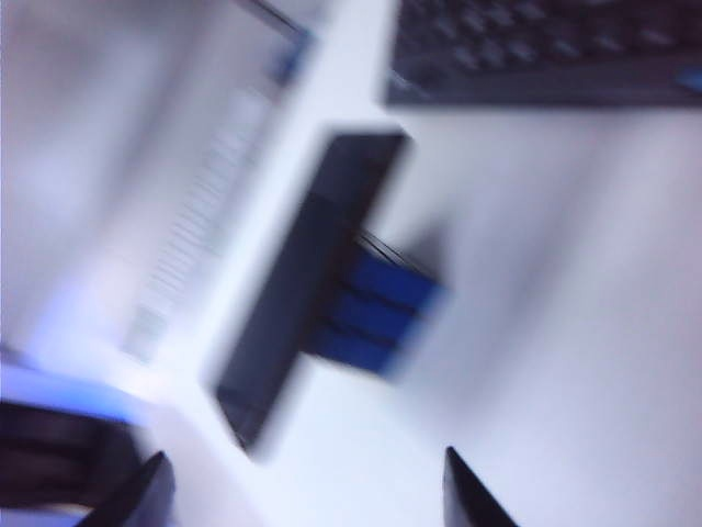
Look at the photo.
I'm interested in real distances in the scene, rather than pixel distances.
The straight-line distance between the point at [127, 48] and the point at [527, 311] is 0.644m.
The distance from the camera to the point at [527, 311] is 0.201m.
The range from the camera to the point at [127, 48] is 0.645m.
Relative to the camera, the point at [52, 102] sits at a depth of 0.617m.
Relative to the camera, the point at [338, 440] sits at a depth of 0.261m.
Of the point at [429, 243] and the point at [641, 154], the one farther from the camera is the point at [429, 243].
